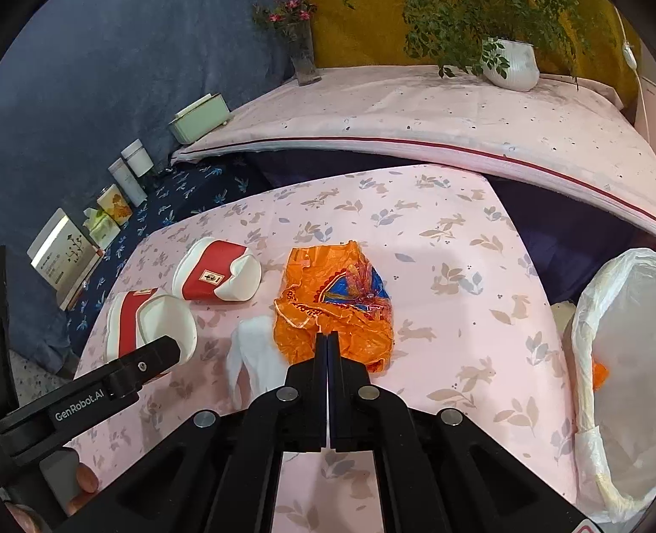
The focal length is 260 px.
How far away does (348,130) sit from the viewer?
0.38 m

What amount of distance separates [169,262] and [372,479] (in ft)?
1.31

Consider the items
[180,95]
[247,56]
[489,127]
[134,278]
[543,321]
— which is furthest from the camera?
[247,56]

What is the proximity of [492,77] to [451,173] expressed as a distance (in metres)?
0.44

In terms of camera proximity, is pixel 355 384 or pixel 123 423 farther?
pixel 123 423

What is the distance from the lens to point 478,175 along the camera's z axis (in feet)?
0.97

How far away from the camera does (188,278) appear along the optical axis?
0.26 meters

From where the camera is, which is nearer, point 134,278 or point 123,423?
point 123,423

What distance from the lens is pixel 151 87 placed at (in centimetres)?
60.3

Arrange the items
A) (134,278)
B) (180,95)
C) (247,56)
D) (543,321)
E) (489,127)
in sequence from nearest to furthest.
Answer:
(543,321)
(489,127)
(134,278)
(180,95)
(247,56)

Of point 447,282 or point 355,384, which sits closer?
point 355,384

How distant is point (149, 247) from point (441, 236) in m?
0.52

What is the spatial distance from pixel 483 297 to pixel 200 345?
0.883 feet

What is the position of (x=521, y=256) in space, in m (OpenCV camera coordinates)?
(0.182, -0.011, 0.200)

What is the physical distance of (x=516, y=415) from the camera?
0.12 metres

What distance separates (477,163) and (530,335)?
0.23 metres

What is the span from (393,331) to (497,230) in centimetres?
15.3

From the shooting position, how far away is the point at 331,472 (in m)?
0.14

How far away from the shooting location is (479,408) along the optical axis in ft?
0.45

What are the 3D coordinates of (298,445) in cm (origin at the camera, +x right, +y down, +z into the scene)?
(-0.9, 5.2, 6.5)

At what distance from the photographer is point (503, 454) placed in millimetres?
43

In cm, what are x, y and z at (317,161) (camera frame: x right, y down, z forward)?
(-2.1, -20.3, 48.2)

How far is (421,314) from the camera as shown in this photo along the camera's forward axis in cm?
19.8
